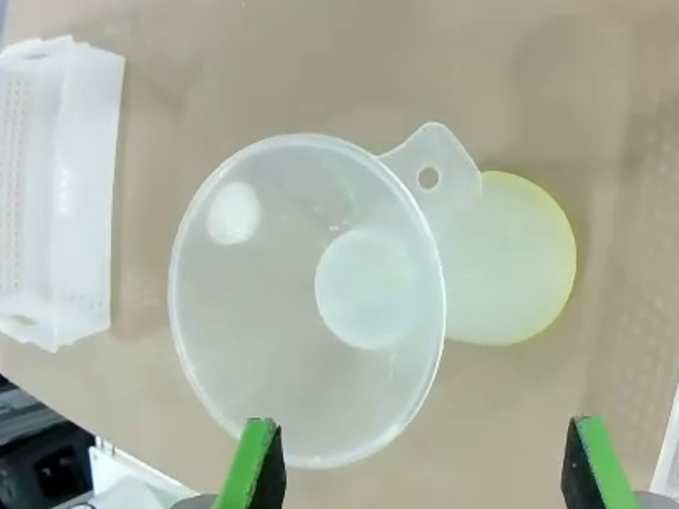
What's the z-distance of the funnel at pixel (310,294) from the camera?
Close to 23.1 centimetres.
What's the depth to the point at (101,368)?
It's about 59.7 centimetres away.
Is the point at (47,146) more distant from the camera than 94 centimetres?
no
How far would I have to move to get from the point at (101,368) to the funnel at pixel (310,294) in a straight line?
It comes to 45.2 centimetres.
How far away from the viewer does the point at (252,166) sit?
The camera is 18.7 centimetres from the point at (252,166).
